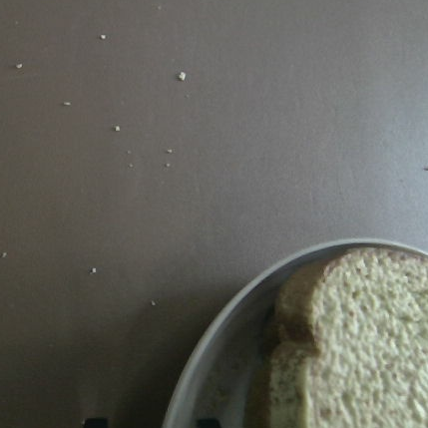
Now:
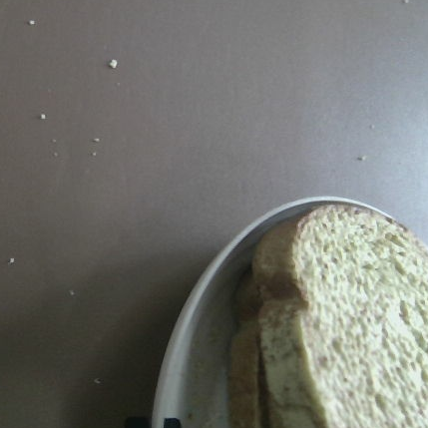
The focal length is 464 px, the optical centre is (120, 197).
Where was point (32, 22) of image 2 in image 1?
[103, 36]
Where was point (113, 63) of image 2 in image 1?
[182, 75]
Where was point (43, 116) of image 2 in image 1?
[117, 128]
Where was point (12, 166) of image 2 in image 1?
[90, 177]
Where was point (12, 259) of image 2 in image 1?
[93, 270]
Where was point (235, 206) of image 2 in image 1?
[307, 216]
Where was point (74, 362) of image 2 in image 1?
[157, 376]
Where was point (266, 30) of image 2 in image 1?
[327, 42]
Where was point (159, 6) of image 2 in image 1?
[223, 19]
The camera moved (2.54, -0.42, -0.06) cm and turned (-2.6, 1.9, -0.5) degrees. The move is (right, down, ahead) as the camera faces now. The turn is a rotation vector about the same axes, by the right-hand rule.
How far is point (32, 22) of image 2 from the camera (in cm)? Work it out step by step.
Same point in image 1: (103, 36)
Lens distortion: small
Corrected for the turn = (103, 36) rotated by (2.6, -1.9, 0.5) degrees = (89, 11)
Shift in x = 89 - 32 = 57 px
Pixels from centre = 89 - 120 = -31 px
Depth = (focal length × move right - pixels from centre × move ahead) / shift = (464 × 2.54 - (-31) × (-0.06)) / 57 = (1178.56 - 1.86) / 57 = 1176.7 / 57 = 20.6 cm
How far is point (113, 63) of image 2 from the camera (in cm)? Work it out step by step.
Same point in image 1: (182, 75)
Lens distortion: small
Corrected for the turn = (182, 75) rotated by (2.6, -1.9, 0.5) degrees = (168, 53)
Shift in x = 168 - 113 = 55 px
Pixels from centre = 168 - 120 = 48 px
Depth = (focal length × move right - pixels from centre × move ahead) / shift = (464 × 2.54 - 48 × (-0.06)) / 55 = (1178.56 - (-2.88)) / 55 = 1181.44 / 55 = 21.5 cm
